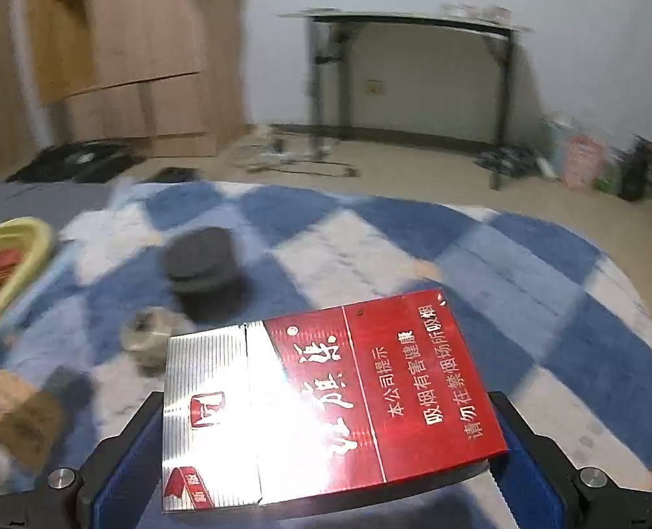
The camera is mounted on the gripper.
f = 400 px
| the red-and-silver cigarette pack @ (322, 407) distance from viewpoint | 96 mm |
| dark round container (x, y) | (202, 264) |
